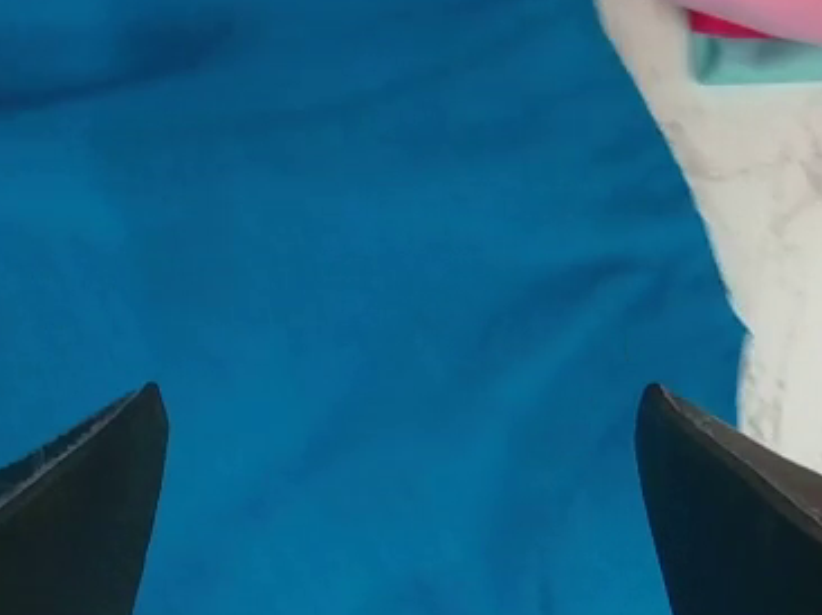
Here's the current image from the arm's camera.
What's the remaining forward stroke to the blue cloth at (257, 268)? Report lengths in inches.
=> 3
Where does the blue cloth at (257, 268) sit, left or right, with respect to the gripper?
=> left
